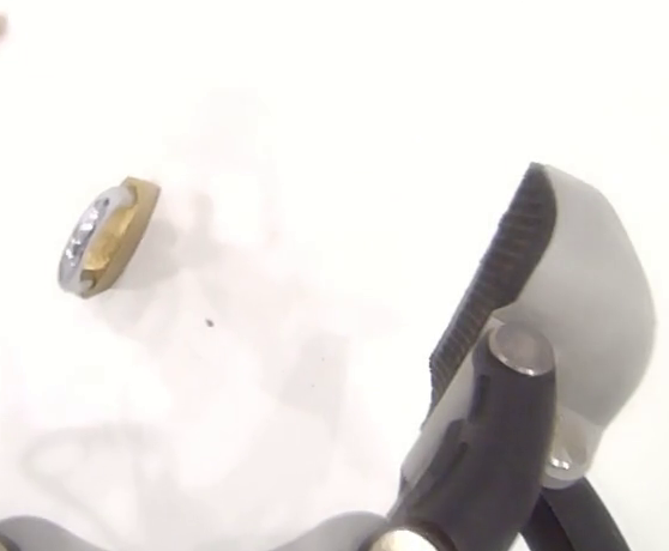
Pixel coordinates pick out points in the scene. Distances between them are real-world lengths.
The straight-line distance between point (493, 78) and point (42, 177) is 17.9 cm.
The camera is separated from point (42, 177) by 20.8 cm.
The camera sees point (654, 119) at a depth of 23.6 cm.
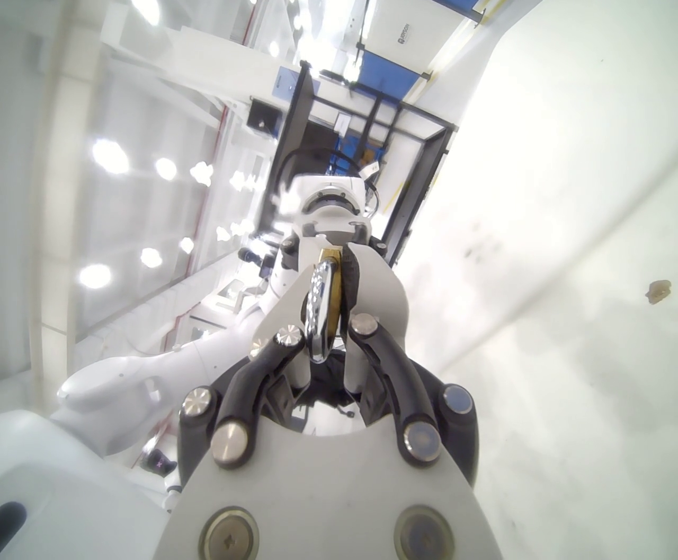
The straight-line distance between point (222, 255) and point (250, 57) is 396.8 cm.
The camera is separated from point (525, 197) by 25.1 cm.
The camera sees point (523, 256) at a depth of 22.9 cm.
